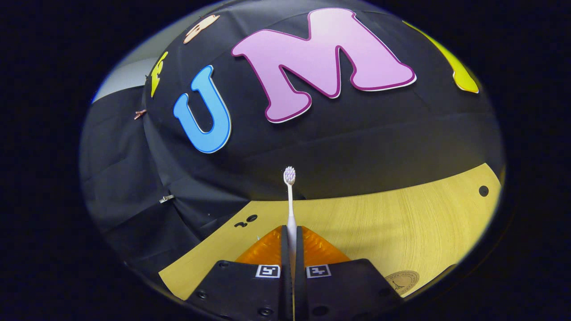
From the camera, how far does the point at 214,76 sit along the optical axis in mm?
307

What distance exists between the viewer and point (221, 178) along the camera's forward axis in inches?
23.33

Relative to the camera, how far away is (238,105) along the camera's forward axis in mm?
346

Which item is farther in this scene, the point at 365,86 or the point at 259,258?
the point at 365,86

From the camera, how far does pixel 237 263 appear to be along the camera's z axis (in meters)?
0.064

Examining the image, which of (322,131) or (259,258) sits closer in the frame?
(259,258)

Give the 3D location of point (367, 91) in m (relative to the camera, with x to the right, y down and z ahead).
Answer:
(0.164, -0.169, 0.221)

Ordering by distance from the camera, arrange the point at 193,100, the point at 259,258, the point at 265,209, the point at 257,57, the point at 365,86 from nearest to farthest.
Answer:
the point at 259,258, the point at 365,86, the point at 257,57, the point at 193,100, the point at 265,209

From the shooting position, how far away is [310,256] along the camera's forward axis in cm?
8.3

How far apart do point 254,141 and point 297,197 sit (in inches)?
10.94

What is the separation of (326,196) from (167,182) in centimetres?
93.9

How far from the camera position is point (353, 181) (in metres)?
0.376

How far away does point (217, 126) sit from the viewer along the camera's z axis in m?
0.409

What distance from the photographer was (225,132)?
413 mm

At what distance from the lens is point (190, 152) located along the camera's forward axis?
1.814 feet

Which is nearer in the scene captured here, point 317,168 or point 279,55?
point 279,55

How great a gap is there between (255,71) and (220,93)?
0.134m

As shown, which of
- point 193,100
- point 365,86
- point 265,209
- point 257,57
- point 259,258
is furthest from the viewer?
point 265,209

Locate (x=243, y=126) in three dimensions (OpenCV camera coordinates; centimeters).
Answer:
(-12.1, -12.3, 38.5)

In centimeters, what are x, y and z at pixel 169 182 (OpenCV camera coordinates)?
(-76.1, 12.6, 70.5)

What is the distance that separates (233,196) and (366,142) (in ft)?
2.063

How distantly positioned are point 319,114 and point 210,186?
64.7 cm

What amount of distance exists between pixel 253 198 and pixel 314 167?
365mm
